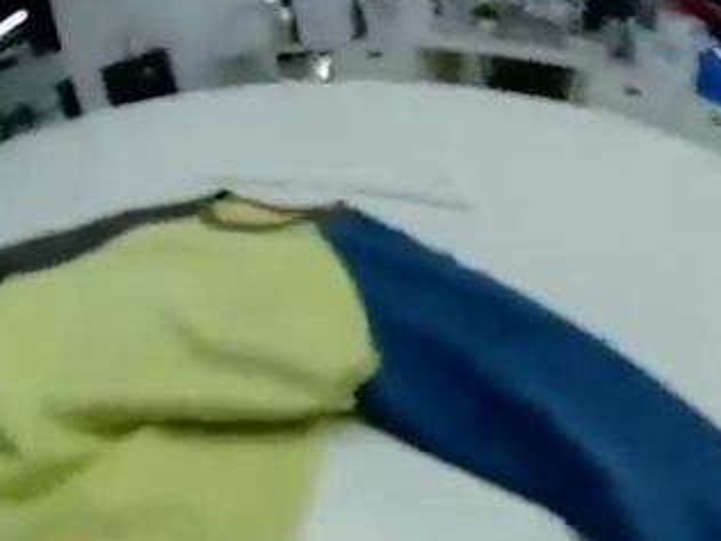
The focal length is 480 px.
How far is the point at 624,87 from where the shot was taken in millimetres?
1815

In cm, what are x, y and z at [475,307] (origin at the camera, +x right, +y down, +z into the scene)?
(6.6, 1.8, 26.9)

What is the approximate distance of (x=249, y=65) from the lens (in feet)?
8.947

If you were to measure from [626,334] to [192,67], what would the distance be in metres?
2.849

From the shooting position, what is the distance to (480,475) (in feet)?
0.577

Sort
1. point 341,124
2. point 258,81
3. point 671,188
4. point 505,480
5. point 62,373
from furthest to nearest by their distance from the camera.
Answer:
point 258,81 → point 341,124 → point 671,188 → point 62,373 → point 505,480

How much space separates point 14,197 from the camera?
2.112 feet

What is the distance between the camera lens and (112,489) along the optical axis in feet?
0.555

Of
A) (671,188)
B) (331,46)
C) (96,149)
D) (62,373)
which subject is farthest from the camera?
(331,46)

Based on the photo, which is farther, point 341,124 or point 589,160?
point 341,124

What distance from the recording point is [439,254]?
325mm

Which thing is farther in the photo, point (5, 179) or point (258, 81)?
point (258, 81)

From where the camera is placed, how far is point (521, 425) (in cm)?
19.1

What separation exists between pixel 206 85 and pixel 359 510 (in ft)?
9.527

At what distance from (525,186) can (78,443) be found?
0.427 meters

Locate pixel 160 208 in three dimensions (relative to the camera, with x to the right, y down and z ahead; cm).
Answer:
(-19.2, -7.0, 44.6)

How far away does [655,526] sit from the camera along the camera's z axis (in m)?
0.141

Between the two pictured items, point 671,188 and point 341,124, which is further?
point 341,124

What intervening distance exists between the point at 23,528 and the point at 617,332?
330mm

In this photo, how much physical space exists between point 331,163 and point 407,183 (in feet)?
0.335

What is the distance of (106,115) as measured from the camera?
1220 millimetres

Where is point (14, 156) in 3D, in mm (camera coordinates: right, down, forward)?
(-919, -402, 1073)

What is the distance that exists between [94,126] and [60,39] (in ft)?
7.687
